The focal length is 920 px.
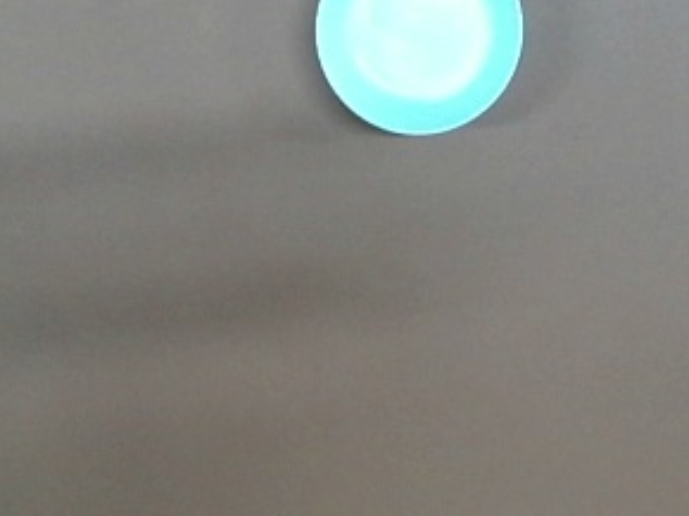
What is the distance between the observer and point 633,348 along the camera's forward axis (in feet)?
1.998

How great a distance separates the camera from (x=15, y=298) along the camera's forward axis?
0.638 meters

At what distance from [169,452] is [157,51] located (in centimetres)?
28.0

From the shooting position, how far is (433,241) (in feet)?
1.970

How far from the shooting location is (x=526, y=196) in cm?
58.6

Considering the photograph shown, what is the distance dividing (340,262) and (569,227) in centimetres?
15.0

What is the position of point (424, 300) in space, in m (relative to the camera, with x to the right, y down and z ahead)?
(0.053, 0.028, 0.612)

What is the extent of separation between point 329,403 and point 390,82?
0.224 metres

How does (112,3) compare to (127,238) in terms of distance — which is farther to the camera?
(127,238)

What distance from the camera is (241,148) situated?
59.3cm

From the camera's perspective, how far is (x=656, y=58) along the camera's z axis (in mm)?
553

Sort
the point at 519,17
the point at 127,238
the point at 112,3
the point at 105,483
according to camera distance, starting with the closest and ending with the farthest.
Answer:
the point at 519,17 → the point at 112,3 → the point at 127,238 → the point at 105,483

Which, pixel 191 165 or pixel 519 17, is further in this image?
pixel 191 165

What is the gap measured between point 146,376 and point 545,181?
30.1 cm

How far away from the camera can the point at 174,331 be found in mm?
634

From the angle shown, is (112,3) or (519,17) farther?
(112,3)

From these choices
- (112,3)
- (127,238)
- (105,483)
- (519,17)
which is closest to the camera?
(519,17)

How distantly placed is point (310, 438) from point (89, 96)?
27.4cm

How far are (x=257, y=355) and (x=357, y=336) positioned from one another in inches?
2.75

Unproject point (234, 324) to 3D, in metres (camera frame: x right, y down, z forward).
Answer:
(-0.074, 0.044, 0.629)

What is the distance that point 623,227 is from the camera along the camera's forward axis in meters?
0.586

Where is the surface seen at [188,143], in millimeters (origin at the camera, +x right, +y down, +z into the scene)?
(-100, -74, 596)

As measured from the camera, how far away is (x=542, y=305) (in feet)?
1.988
